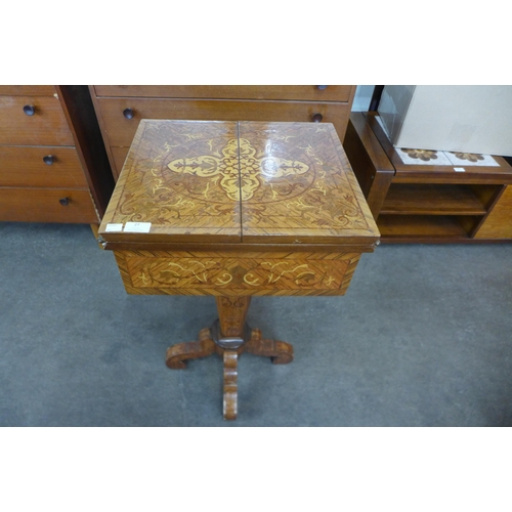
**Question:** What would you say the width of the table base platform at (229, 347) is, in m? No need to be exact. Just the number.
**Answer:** 0.3

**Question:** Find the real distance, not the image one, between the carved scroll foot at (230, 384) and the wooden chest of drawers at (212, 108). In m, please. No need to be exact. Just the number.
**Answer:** 0.7

